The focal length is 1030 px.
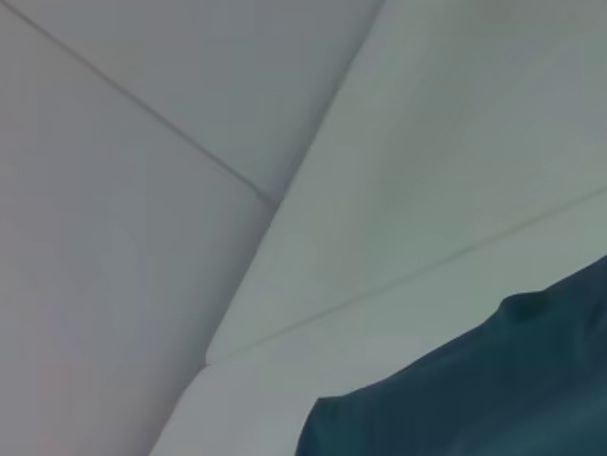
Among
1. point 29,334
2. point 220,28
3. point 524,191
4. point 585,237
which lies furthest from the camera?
point 220,28

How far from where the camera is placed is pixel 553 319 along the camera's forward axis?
0.504 meters

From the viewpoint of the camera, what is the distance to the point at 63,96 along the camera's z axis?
1.022 m

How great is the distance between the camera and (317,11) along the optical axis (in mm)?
1172

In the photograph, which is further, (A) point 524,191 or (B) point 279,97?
(B) point 279,97

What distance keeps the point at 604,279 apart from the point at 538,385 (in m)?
0.060

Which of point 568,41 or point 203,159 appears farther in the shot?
point 203,159

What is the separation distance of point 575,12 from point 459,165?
135mm

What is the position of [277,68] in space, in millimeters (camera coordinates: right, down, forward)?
(-28, -176, 1141)

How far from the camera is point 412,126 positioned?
0.879 metres

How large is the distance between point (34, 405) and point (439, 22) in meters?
0.518

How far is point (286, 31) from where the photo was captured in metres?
1.151

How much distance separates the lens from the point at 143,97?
3.485ft

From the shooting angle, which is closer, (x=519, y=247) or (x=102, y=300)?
(x=519, y=247)

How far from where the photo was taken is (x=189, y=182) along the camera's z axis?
1066mm

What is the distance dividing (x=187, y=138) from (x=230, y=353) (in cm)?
26.1

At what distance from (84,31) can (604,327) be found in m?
0.721

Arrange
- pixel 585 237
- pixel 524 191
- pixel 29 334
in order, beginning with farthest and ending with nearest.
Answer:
pixel 29 334 → pixel 524 191 → pixel 585 237

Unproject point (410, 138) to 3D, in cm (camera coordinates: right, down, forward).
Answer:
(9.0, -7.5, 86.2)

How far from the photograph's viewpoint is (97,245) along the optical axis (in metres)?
1.002

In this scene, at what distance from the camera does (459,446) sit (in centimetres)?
50.7

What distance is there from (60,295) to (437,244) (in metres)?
0.429

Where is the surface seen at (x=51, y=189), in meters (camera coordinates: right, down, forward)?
(-0.236, -0.036, 0.994)
